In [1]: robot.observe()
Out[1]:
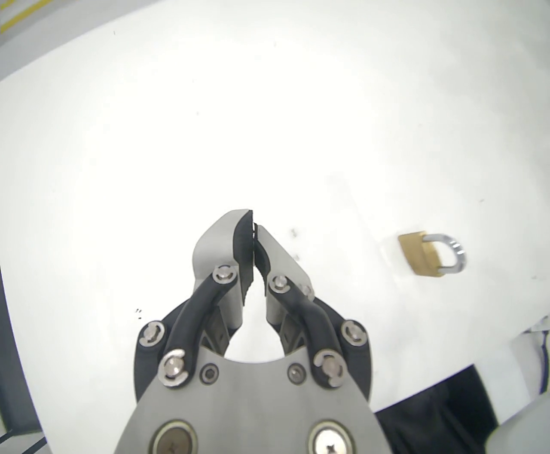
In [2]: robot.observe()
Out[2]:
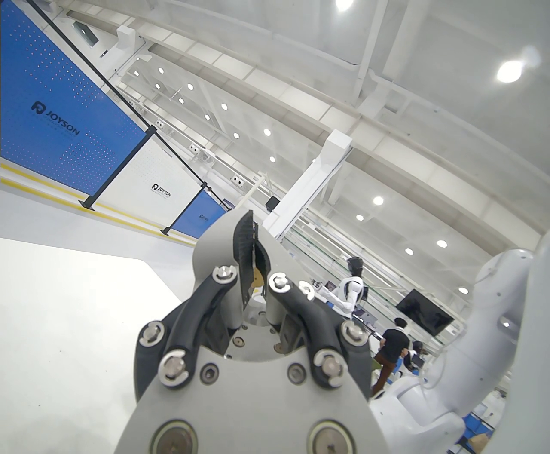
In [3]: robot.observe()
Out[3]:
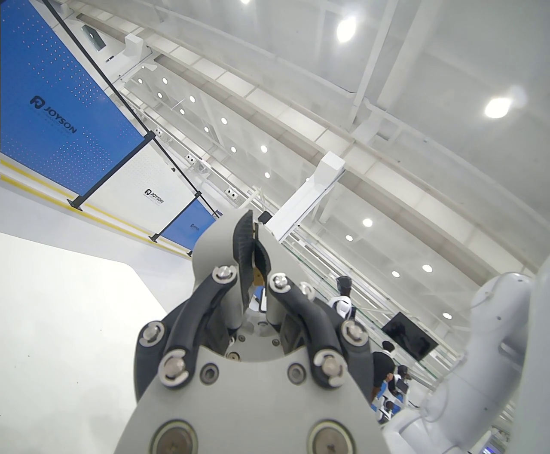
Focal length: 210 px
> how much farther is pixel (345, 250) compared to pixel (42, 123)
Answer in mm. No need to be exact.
5913 millimetres
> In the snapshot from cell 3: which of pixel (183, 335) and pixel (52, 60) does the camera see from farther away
pixel (52, 60)
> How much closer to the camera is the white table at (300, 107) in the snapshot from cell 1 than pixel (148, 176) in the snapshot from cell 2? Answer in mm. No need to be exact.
2480 millimetres
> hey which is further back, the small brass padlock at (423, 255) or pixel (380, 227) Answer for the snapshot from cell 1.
pixel (380, 227)
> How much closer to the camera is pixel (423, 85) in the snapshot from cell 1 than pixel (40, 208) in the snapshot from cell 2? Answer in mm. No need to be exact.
1331 millimetres
